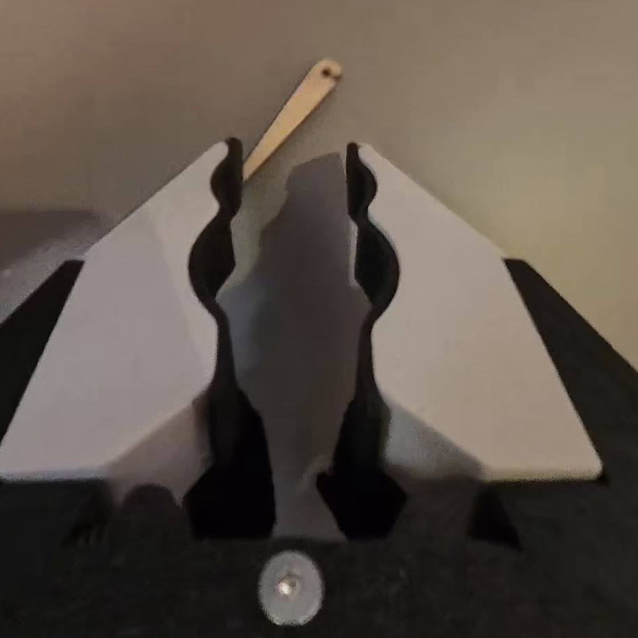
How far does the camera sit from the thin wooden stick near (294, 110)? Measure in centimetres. Looks like 15.3 cm.
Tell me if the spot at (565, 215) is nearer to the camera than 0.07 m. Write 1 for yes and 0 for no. 0
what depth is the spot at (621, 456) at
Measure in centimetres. Its depth is about 7.0 cm.
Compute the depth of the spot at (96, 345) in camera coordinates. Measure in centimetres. It's about 8.0 cm away.
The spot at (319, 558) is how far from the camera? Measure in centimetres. The depth is 5.8 cm.
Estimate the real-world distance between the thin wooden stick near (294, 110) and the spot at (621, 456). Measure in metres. It's about 0.121 m.
